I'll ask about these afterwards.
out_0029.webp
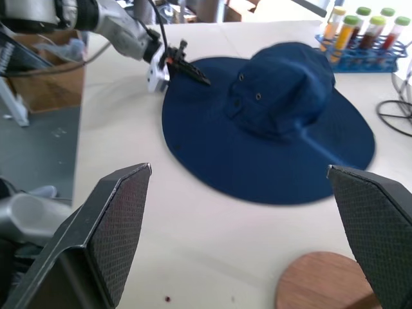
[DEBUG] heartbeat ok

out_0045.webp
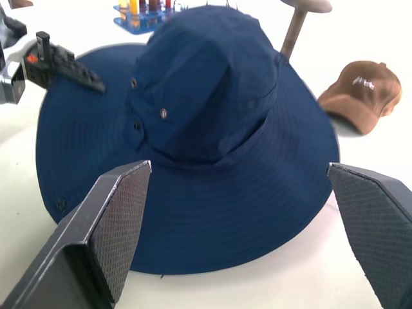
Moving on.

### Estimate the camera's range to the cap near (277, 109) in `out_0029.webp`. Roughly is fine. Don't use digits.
forty-three centimetres

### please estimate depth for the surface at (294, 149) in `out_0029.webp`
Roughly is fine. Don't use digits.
forty-five centimetres

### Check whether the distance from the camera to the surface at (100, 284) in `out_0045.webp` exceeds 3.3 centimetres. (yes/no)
yes

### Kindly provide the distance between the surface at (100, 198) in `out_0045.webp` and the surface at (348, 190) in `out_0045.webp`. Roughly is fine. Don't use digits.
eight centimetres

